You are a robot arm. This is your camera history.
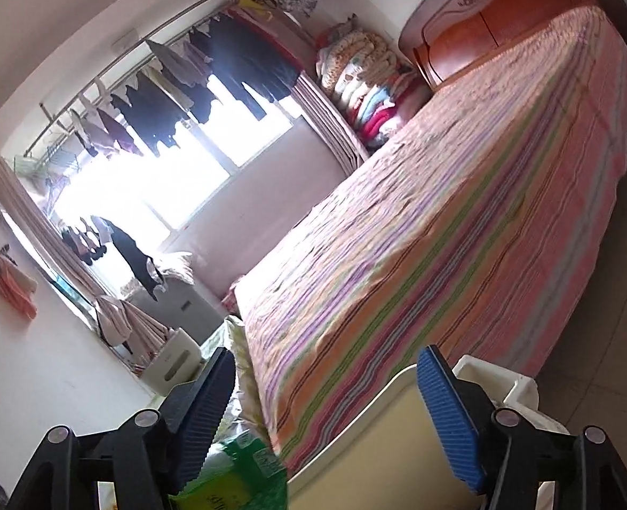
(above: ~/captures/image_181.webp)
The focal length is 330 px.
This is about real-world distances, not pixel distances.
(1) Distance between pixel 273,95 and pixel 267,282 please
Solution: roughly 1.96 meters
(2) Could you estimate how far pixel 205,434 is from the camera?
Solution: roughly 0.08 meters
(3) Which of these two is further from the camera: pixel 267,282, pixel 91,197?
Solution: pixel 91,197
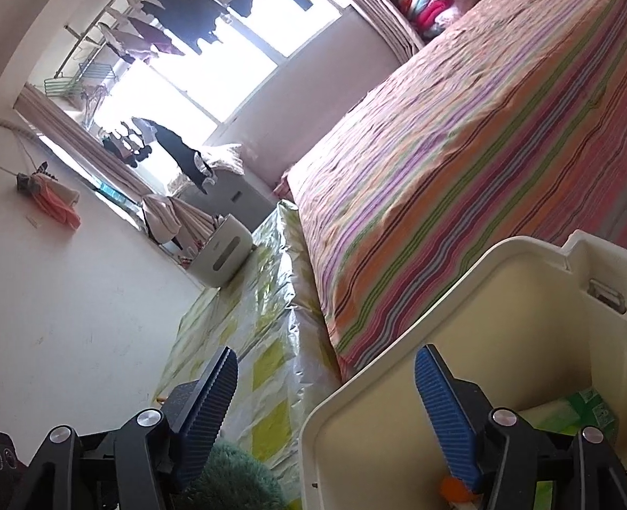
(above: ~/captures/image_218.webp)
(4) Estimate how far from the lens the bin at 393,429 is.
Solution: roughly 0.21 meters
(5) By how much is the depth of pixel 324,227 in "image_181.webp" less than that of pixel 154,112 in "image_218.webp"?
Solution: 1.37 meters
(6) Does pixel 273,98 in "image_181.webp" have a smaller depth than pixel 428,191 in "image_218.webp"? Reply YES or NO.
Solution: NO
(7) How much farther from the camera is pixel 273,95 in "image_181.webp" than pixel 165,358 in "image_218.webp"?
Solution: 1.28 meters
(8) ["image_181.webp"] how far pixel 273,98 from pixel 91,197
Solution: roughly 1.80 meters
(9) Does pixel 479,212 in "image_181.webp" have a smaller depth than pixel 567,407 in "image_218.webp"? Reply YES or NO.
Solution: NO
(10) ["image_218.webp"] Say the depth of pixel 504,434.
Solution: roughly 0.06 meters
